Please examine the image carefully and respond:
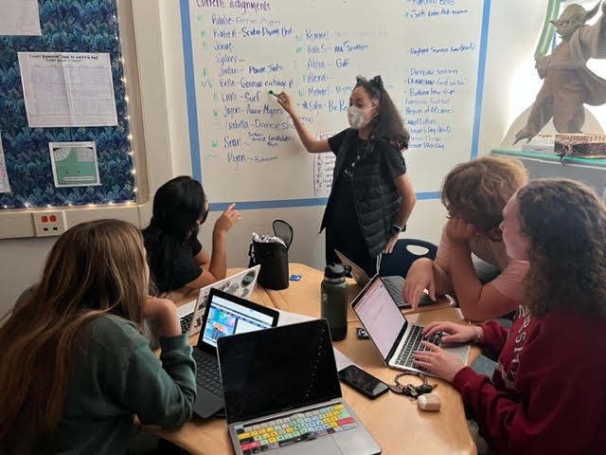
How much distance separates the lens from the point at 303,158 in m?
2.64

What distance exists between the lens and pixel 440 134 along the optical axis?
9.32 ft

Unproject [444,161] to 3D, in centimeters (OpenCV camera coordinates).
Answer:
(92, -43, 289)

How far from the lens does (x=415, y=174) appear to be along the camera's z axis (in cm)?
287

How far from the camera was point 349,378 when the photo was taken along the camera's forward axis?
45.2 inches

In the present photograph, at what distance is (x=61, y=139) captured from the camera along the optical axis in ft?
7.32

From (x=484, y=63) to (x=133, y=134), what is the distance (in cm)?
215

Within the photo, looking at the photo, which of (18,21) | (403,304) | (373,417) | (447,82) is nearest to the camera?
(373,417)

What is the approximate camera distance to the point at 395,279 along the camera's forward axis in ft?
6.21

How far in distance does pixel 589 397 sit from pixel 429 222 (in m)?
2.15

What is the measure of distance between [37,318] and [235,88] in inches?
70.2

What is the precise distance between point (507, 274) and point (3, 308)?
7.99 ft

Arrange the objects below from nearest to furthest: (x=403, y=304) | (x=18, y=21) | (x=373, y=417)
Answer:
(x=373, y=417)
(x=403, y=304)
(x=18, y=21)

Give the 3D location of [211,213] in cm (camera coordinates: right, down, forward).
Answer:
(-52, -8, 255)

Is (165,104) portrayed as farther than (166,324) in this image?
Yes

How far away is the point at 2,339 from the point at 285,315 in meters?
0.80

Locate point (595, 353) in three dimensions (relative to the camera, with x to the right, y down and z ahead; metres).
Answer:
(0.58, 0.25, 0.89)

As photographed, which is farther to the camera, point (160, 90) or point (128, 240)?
point (160, 90)

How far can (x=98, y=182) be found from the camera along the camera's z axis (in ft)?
7.64

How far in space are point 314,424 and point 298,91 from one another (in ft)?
6.48

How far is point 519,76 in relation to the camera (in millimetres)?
2863

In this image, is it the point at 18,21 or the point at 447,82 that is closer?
the point at 18,21

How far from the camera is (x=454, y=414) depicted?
1.03m
